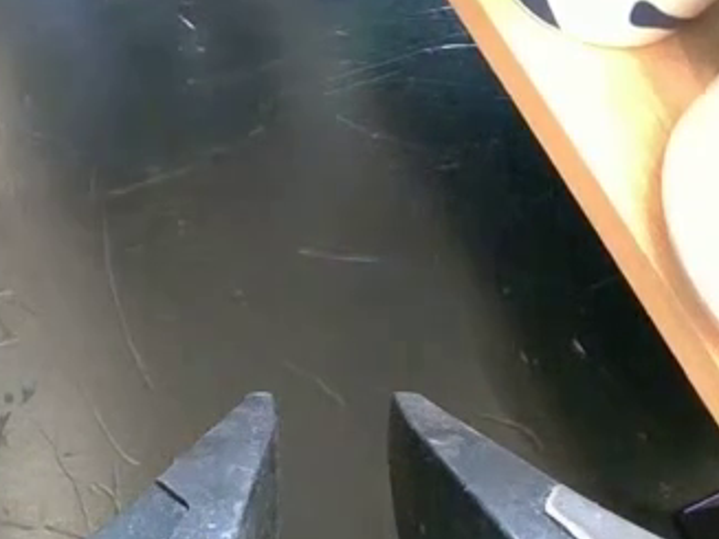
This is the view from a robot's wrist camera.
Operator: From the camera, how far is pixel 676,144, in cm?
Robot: Approximately 18.6 cm
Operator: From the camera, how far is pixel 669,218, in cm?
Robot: Approximately 18.0 cm
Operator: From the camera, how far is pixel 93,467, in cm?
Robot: Approximately 18.3 cm
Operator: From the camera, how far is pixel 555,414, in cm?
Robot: Approximately 21.4 cm
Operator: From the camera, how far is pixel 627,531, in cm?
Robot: Approximately 6.8 cm
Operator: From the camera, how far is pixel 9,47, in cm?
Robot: Approximately 24.2 cm
